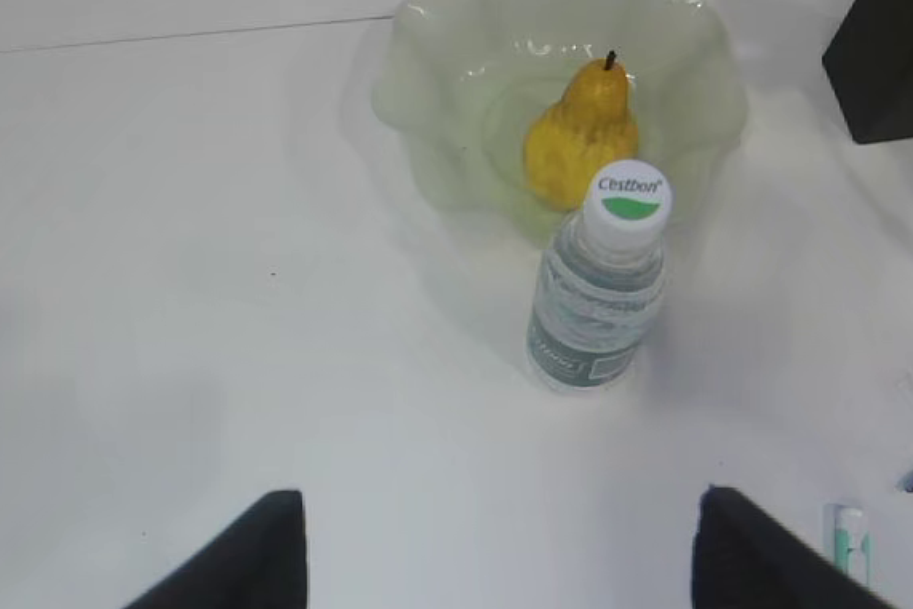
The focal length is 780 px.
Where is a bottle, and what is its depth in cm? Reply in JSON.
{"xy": [603, 264], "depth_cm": 32.4}
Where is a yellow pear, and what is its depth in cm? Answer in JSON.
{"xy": [586, 131], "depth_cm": 44.4}
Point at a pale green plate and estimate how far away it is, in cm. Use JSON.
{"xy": [482, 51], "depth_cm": 53.2}
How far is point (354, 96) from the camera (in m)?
0.534
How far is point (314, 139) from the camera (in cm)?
52.2
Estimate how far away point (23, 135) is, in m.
0.521
